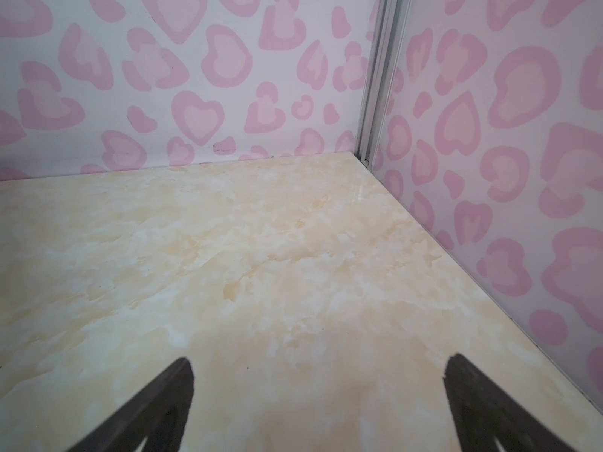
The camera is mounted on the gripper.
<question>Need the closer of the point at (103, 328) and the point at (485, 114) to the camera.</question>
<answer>The point at (103, 328)</answer>
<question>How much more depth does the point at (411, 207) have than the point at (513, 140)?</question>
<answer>164 millimeters</answer>
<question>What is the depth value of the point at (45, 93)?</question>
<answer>341 millimeters</answer>
